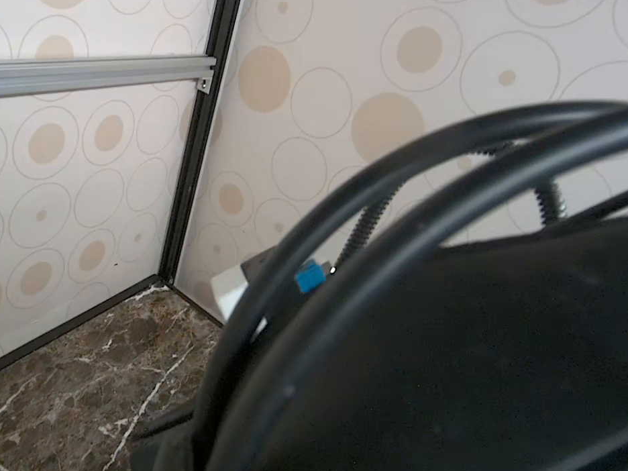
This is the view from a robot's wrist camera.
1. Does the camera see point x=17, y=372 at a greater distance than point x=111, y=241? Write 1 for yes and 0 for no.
0
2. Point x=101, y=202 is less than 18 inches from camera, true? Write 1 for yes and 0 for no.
0
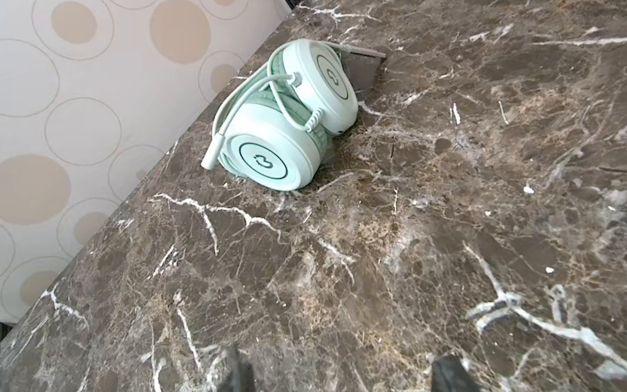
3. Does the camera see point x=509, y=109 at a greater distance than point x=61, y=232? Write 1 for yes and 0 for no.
0
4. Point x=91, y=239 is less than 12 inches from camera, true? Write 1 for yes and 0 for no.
0
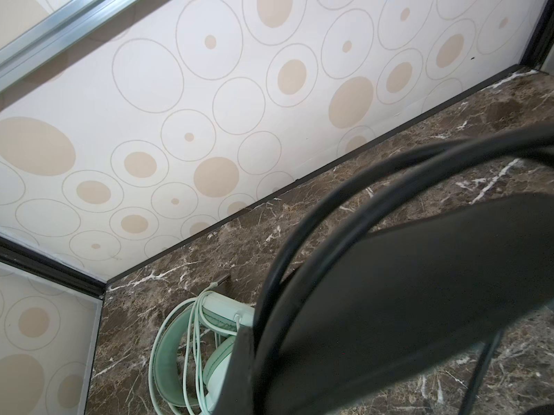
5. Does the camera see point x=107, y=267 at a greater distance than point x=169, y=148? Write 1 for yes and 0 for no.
1
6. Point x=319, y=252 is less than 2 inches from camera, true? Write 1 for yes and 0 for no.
0
